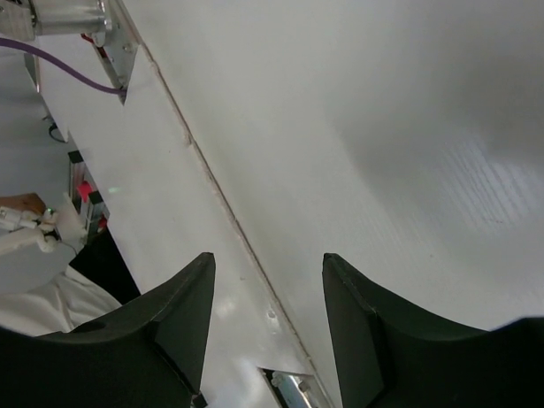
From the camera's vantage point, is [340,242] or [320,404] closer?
[340,242]

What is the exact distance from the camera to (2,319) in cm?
85.6

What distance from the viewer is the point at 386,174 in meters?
0.211

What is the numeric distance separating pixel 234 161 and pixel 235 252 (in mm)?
111

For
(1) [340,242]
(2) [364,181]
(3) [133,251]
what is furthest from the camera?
(3) [133,251]

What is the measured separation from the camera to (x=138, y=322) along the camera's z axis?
0.077 m

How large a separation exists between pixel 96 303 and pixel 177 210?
67.2 cm

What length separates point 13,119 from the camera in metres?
1.116

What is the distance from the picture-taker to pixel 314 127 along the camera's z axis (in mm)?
242

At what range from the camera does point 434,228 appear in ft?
0.654

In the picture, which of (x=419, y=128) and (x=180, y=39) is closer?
(x=419, y=128)

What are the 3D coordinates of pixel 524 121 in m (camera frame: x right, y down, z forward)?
(0.109, -0.036, 0.149)

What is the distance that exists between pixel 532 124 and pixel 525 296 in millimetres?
88

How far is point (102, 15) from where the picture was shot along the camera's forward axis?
409mm

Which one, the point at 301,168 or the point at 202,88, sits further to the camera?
the point at 202,88

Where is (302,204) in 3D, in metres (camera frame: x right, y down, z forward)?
(0.024, 0.000, 0.281)

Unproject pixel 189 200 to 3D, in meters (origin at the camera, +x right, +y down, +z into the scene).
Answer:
(-0.103, -0.004, 0.438)

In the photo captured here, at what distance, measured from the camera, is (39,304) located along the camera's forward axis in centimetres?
91.6

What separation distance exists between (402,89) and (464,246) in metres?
0.092

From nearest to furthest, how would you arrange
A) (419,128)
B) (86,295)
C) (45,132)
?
(419,128), (86,295), (45,132)

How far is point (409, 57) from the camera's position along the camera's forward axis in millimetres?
177

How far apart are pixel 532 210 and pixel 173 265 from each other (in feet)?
1.699

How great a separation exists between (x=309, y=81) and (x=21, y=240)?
3.355 feet
